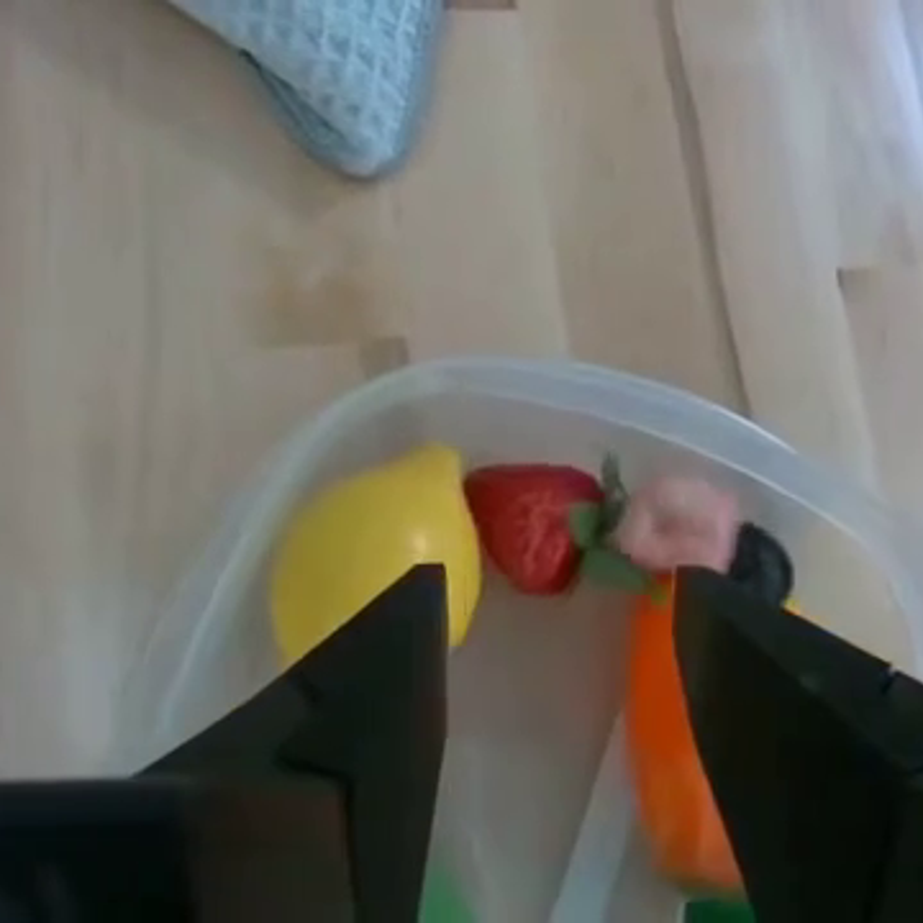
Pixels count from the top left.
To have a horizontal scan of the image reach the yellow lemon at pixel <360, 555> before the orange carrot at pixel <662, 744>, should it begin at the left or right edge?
left
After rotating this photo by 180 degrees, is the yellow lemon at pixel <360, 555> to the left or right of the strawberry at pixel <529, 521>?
right
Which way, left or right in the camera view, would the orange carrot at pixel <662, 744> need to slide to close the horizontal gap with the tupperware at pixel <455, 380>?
left
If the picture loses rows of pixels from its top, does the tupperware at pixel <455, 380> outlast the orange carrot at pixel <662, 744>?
no
